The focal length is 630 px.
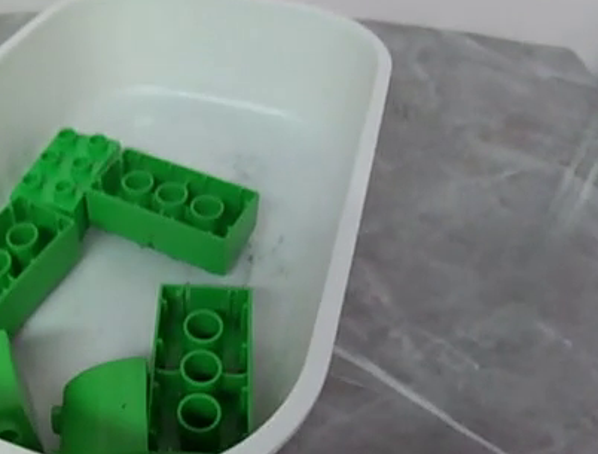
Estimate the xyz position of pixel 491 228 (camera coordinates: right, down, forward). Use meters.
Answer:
(0.091, 0.000, 0.290)

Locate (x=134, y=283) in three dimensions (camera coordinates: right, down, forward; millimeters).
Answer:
(-63, 21, 236)

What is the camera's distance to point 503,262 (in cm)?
27.4

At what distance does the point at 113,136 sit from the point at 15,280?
116 millimetres

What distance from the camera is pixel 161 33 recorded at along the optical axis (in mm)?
306

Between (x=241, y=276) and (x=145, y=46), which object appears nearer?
(x=241, y=276)

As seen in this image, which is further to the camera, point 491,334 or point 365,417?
point 491,334

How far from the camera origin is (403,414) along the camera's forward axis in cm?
21.2

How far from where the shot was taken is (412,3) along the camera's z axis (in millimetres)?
432

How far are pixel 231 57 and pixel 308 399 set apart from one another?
0.704 ft

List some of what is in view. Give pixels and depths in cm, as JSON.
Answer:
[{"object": "green legos", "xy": [173, 210], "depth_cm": 23.9}, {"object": "white container", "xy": [100, 6], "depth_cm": 28.7}]

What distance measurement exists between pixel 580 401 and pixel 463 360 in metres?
0.051

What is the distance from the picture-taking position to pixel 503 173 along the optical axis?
0.325m

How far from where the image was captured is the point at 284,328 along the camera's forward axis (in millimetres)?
230

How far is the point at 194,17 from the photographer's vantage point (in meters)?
0.300

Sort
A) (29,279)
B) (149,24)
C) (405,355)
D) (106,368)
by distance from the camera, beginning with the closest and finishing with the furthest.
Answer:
(106,368), (29,279), (405,355), (149,24)

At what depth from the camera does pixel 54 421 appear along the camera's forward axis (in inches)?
6.98

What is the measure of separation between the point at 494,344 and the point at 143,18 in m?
0.227
